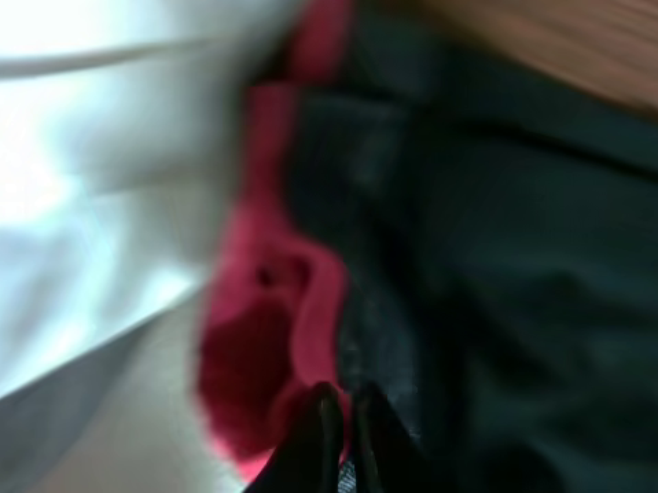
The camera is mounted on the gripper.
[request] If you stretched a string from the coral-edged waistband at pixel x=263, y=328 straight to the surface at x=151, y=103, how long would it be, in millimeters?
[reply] 97 mm
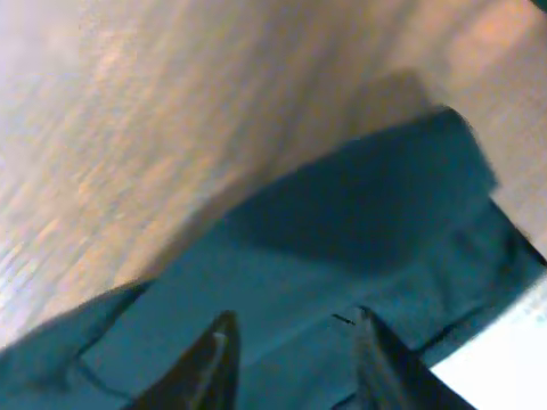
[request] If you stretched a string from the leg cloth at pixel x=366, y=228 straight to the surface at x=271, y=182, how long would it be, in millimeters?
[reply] 44 mm
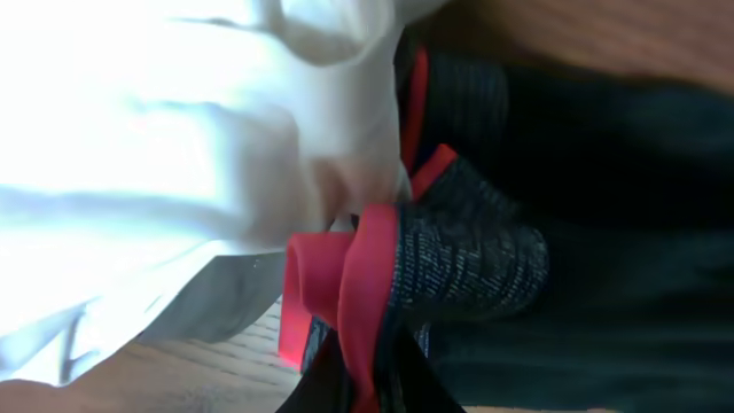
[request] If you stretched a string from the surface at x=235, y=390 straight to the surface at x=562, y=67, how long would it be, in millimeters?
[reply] 252 mm
